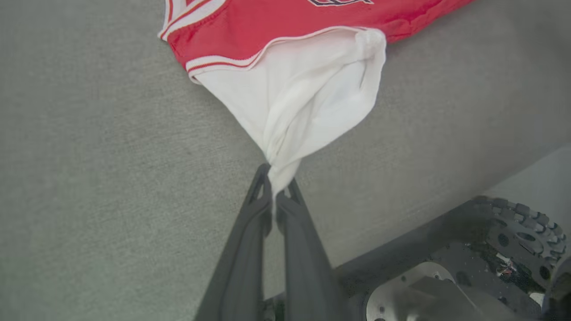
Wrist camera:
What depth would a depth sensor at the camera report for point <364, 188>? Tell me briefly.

Close to 20.7 cm.

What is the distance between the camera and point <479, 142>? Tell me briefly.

It's 23.8 cm away.

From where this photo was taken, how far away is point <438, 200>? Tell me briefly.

That's 23.4 cm.

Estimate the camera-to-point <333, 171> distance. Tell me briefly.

Somewhere near 20.3 cm.

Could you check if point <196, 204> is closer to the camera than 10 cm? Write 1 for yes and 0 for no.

0

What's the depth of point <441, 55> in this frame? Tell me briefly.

24.8 cm.

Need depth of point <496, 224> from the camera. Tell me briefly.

Approximately 41.4 cm.

